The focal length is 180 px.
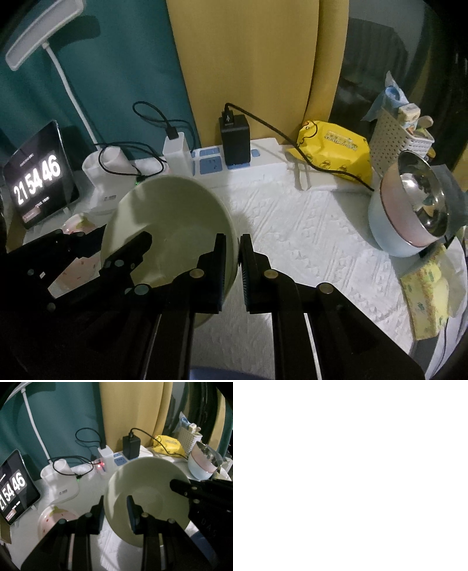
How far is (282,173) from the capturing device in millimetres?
279

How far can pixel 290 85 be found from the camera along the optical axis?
213 millimetres

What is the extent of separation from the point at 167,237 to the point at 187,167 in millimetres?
112

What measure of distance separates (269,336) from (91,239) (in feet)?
0.663

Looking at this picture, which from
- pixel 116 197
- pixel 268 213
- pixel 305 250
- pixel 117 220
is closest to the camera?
pixel 117 220

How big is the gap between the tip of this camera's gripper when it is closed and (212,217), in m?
0.024

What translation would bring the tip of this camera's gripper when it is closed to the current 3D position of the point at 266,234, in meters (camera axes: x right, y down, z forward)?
(0.043, 0.019, 0.097)

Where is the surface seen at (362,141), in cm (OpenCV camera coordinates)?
(21.4, -8.2, 23.1)

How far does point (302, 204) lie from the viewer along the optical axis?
247mm

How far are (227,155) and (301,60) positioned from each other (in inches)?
6.79

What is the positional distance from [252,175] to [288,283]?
21.5cm

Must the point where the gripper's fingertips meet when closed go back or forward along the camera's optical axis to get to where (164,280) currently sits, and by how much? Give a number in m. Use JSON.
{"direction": "forward", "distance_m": 0.020}

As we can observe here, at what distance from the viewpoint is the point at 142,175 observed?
30.5cm

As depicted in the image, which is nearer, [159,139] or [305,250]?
[305,250]

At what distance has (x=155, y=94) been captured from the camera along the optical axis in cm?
24.4

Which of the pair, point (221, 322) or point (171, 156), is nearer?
point (221, 322)

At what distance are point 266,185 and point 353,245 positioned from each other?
0.157 meters

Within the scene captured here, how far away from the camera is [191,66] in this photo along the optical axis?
18.9 cm

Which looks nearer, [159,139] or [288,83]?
[288,83]

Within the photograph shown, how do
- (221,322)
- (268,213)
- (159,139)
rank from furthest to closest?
(159,139) → (268,213) → (221,322)

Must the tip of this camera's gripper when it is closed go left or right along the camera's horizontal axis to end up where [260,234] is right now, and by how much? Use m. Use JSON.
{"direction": "right", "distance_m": 0.036}

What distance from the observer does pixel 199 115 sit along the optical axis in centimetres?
25.9

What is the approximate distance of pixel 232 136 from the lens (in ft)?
0.746

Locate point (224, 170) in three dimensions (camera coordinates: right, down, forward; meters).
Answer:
(-0.010, -0.031, 0.267)

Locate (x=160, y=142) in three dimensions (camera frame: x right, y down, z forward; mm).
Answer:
(-132, -91, 309)

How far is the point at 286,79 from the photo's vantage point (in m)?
0.206

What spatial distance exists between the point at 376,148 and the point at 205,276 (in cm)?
35.6
